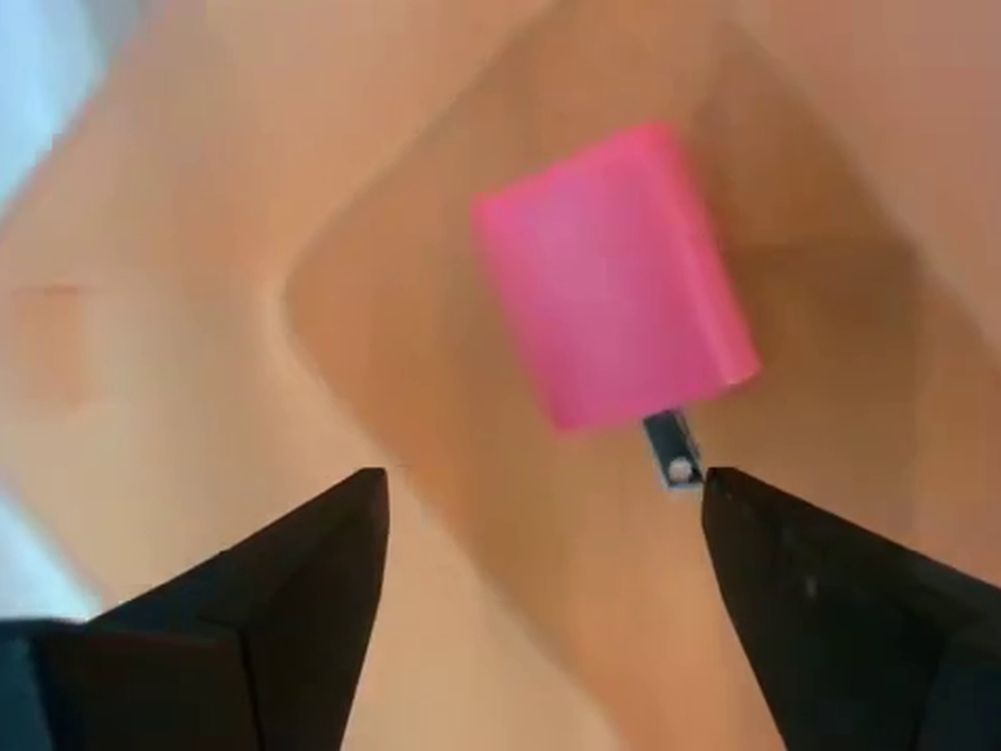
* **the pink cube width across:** 0.032 meters
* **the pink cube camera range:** 0.099 meters
